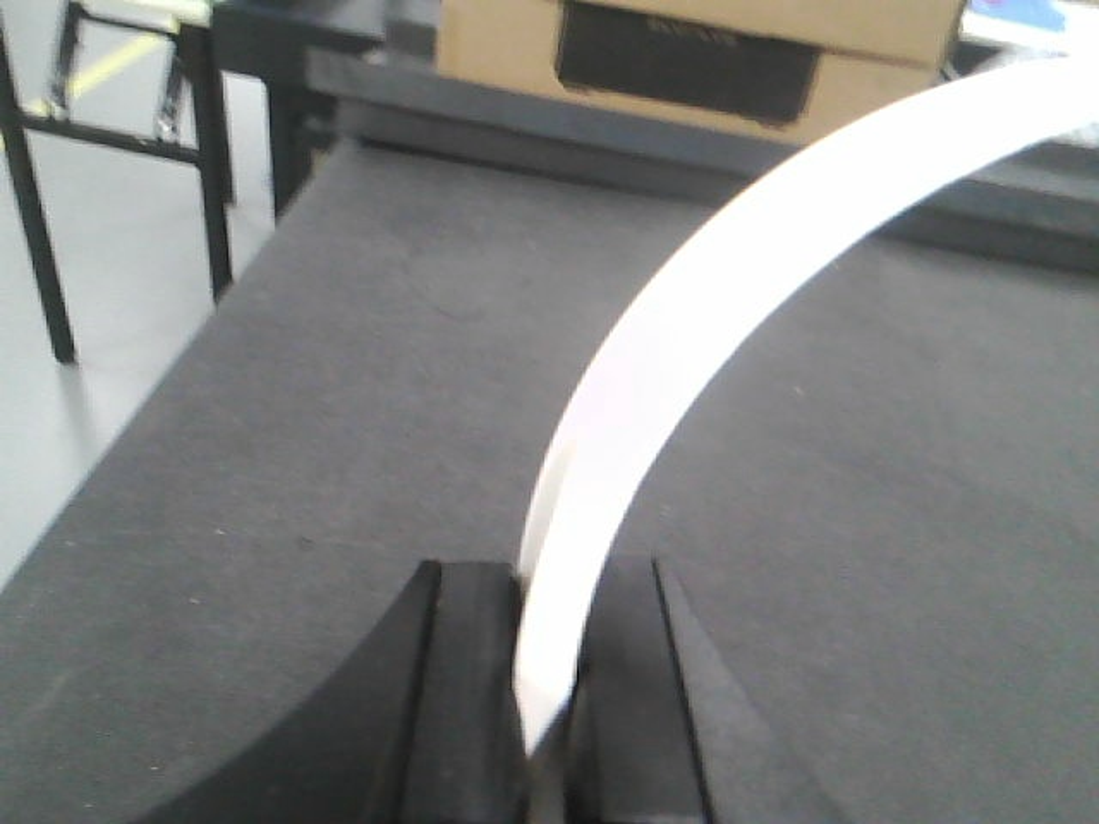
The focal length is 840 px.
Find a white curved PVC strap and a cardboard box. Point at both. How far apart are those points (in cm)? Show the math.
White curved PVC strap: at (856, 179), depth ~ 9.5 cm
Cardboard box: at (792, 90), depth ~ 80.5 cm
Offset in the image plane ~ 32.4 cm
Depth offset = 80.5 - 9.5 = 71.0 cm
Straight-line distance = sqrt(offset in the image plane**2 + depth offset**2) = sqrt(32.4**2 + 71.0**2) = 78.0 cm
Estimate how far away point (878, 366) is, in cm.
67.7
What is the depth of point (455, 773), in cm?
7.5
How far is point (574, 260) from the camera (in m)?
0.738
